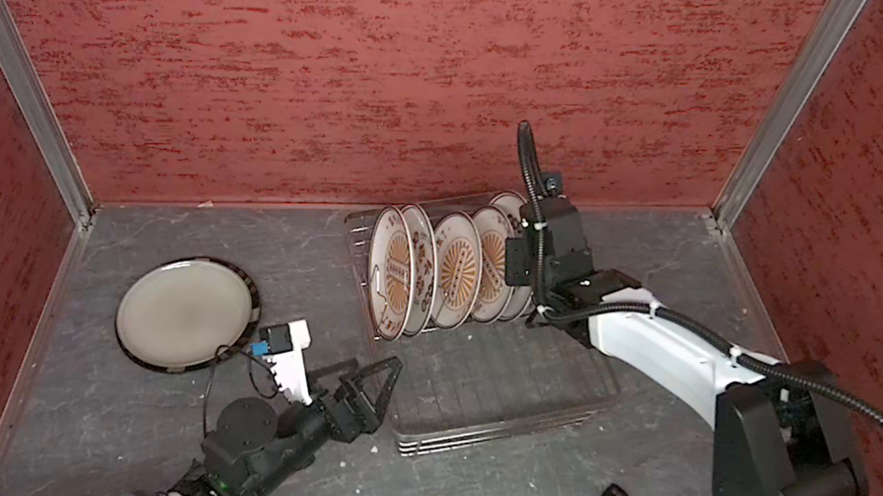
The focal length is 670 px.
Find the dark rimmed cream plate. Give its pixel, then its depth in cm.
(181, 315), 106.2 cm
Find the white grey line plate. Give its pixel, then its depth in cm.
(181, 314), 106.3 cm
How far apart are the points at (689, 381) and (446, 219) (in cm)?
53.7
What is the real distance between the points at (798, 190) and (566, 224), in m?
0.608
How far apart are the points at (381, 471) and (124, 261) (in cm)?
58.6
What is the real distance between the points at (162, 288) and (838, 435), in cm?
91.9
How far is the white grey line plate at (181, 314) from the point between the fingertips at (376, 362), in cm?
40.8
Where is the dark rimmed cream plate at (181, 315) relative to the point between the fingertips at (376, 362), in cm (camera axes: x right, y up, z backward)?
-30.6, 4.0, -26.5
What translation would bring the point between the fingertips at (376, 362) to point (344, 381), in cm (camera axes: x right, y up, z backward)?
-3.3, -0.6, 9.7
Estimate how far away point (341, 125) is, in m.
1.135
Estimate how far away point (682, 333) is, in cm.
59.9
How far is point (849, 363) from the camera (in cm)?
95.9
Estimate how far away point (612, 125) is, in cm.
114.1
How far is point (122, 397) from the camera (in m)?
0.991
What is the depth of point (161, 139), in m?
1.166
